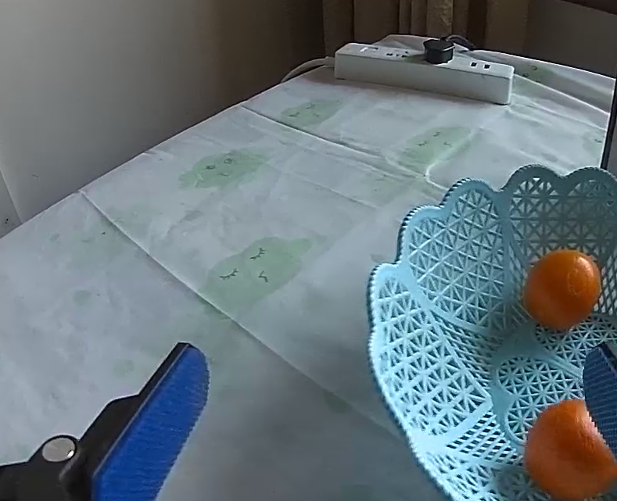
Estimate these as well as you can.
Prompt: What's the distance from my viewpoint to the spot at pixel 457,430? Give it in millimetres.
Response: 171 millimetres

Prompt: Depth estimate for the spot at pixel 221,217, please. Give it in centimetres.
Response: 31.3 centimetres

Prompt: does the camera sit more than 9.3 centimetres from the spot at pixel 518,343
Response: Yes

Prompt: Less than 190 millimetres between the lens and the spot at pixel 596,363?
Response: Yes

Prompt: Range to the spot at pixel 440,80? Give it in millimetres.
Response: 443 millimetres

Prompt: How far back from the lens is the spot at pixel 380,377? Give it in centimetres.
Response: 14.7 centimetres

